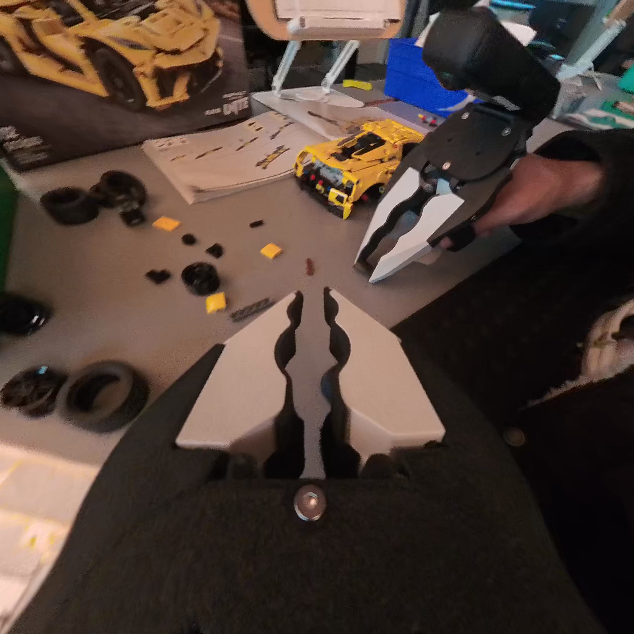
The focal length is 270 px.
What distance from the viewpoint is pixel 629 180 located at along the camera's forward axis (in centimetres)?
22.9

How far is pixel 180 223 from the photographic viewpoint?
0.307m

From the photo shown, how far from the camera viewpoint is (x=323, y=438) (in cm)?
17.7

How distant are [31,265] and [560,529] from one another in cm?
45.8

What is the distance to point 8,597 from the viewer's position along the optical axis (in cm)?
12.4

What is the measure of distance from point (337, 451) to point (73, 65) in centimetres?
52.5

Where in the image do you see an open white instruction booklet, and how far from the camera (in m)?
[223,156], 0.410 m

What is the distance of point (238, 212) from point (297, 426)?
26.7 centimetres

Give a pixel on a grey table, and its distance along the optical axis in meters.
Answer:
(103, 267), 0.256 meters

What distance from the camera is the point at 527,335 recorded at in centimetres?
22.1

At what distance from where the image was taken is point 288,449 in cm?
17.2

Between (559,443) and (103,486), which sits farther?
(559,443)

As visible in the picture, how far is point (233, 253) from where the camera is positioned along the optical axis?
283mm

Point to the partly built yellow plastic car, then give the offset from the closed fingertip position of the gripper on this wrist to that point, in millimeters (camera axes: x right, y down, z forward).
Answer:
(357, 164), offset (49, -170, 170)

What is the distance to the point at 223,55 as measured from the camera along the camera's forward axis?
433mm

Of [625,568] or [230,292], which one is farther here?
[230,292]

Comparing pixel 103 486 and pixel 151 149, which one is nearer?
pixel 103 486

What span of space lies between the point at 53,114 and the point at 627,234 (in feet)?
2.168

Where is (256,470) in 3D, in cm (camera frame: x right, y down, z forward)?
(-1.3, 3.3, 5.8)

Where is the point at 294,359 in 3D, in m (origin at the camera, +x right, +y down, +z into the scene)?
(-0.018, 0.034, 0.213)
